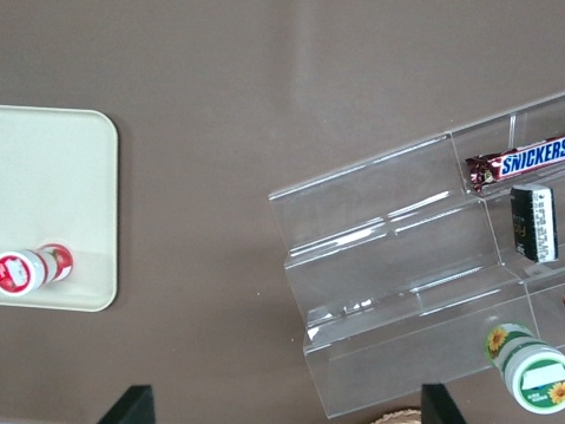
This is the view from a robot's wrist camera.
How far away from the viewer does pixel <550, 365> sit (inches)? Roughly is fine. 13
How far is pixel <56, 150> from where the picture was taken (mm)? 624
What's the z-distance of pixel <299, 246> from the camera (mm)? 594
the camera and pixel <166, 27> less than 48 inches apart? Yes.
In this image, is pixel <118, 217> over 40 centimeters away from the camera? Yes.
